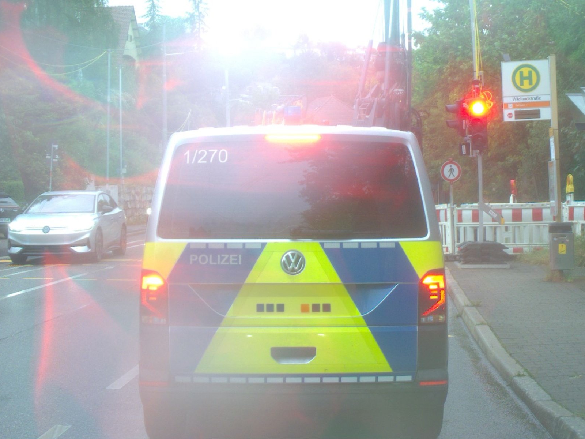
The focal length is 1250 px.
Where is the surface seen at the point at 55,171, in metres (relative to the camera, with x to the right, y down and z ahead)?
(-8.04, -1.63, 42.45)

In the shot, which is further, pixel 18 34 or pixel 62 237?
pixel 18 34

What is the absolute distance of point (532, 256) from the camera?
77.7ft

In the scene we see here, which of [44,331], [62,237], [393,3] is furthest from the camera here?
[393,3]

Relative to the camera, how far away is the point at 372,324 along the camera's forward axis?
706 centimetres

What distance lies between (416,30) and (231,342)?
53.5 meters

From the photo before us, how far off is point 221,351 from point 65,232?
19645 millimetres

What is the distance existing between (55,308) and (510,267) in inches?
356

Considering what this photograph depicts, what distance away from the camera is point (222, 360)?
6.99 m

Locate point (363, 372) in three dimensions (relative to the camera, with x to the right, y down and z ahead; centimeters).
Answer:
(40, 85, 699)

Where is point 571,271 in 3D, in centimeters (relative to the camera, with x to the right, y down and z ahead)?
(422, 78, 1893)

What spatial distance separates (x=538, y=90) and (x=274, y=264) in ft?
42.1

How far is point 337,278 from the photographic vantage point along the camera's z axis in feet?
22.9

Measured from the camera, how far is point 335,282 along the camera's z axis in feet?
22.9

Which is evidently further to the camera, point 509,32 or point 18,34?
point 18,34

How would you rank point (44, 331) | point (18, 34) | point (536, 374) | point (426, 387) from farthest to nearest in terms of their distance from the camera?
point (18, 34), point (44, 331), point (536, 374), point (426, 387)

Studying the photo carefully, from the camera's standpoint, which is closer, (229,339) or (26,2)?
(229,339)

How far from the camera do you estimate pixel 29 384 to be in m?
10.2

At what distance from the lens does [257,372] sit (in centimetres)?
698

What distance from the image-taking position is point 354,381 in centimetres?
699

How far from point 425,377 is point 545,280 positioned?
507 inches

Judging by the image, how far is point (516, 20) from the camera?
3416 cm

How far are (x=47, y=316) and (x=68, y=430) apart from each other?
7.46m
